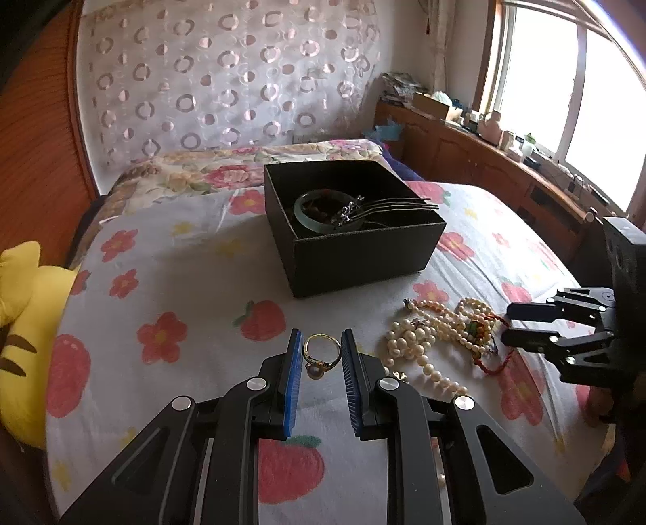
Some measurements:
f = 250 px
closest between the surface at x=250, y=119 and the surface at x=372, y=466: surface at x=372, y=466
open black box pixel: x=363, y=259
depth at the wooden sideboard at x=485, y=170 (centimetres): 113.9
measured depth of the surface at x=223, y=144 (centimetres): 163.6
